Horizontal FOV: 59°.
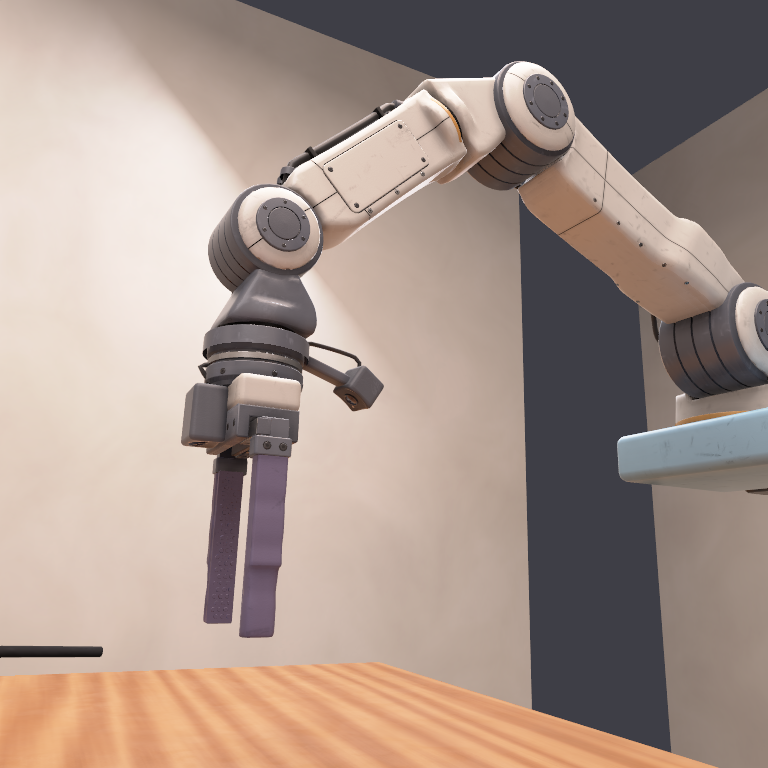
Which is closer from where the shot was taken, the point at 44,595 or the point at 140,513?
the point at 44,595

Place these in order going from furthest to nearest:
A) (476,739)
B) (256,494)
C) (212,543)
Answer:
1. (476,739)
2. (212,543)
3. (256,494)

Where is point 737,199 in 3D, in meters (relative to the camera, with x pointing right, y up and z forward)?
(1.308, 0.683, 2.497)

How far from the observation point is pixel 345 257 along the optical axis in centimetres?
210.8

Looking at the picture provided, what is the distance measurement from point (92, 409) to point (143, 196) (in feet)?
2.003

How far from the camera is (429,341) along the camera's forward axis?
2.180 meters

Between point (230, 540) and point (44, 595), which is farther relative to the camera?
point (44, 595)

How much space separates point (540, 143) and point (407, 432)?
1527 millimetres

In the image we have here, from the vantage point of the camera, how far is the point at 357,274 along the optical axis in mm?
2114

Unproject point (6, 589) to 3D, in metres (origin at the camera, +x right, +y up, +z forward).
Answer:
(-0.848, -0.461, 1.515)

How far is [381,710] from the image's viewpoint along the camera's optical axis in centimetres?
70.1

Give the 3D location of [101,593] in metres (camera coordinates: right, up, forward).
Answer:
(-0.669, -0.496, 1.598)

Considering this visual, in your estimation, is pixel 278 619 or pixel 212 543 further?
pixel 278 619

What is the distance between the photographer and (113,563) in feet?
5.327

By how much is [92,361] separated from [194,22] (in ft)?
3.643

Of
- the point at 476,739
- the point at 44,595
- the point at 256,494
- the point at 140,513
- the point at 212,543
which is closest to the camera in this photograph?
the point at 256,494

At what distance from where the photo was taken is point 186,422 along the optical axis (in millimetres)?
421

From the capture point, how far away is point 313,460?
1.911 m

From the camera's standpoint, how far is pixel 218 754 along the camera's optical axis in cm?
52.3

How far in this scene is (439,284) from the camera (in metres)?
2.249

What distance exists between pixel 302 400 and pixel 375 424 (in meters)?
0.238

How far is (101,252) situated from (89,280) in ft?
0.281

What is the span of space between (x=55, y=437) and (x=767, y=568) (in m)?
2.170
